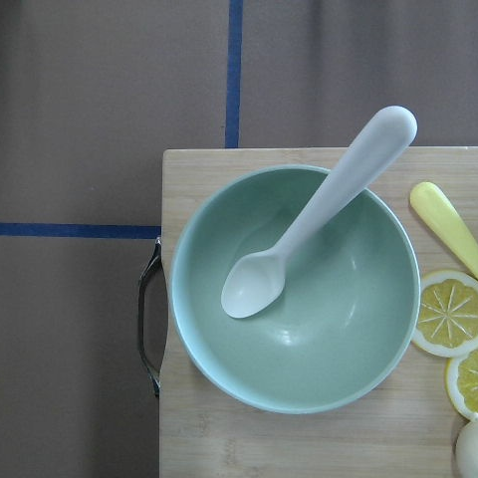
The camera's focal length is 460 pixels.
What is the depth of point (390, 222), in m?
0.249
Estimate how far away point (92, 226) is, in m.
0.350
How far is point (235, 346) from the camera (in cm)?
28.8
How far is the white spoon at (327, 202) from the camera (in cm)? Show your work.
Physical size ≈ 15.9 cm
Edges: (226, 312), (411, 114)
Size in the image = √((411 − 226)² + (312 − 114)²) = 271 px
Depth = focal length × physical size / size in the image = 460 × 15.9 / 271 = 27.0 cm
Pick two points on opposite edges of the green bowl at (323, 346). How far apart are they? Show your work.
Physical size ≈ 13.3 cm
Edges: (295, 165), (295, 412)
Size in the image = 412 − 165 = 247 px
